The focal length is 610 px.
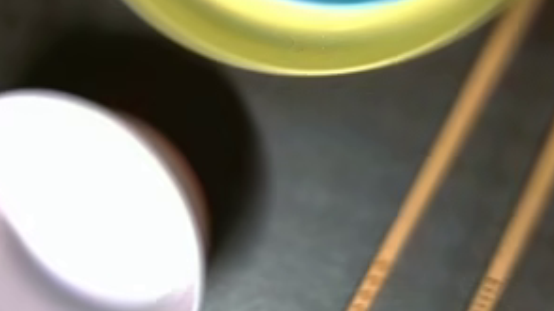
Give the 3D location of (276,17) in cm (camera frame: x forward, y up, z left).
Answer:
(22.7, 5.0, 0.1)

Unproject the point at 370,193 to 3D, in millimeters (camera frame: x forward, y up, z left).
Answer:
(239, -15, -36)

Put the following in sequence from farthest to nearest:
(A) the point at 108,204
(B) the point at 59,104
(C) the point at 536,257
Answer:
(A) the point at 108,204 → (C) the point at 536,257 → (B) the point at 59,104

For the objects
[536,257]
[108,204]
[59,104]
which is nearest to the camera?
[59,104]

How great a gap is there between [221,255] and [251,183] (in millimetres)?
34

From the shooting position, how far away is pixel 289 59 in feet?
0.725

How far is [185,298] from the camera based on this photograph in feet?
0.804

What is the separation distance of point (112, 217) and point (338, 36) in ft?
0.391

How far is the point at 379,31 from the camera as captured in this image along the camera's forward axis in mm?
216

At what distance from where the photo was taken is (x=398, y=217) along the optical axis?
0.781 ft

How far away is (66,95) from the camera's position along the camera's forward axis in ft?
0.837

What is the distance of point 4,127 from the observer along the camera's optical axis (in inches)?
8.81

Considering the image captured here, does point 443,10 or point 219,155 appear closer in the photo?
point 443,10

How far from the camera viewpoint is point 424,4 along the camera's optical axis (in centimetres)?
21.0

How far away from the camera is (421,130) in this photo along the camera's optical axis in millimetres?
231

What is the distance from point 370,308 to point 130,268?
0.103 metres

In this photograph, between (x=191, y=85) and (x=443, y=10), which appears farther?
(x=191, y=85)

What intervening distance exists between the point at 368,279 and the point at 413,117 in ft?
0.220

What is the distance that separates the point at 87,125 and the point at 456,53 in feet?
0.441

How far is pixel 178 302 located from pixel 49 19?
5.01 inches

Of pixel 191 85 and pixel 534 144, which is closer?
pixel 534 144

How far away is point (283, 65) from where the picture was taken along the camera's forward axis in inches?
8.62

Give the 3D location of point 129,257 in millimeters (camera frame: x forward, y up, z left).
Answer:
(260, -44, 64)
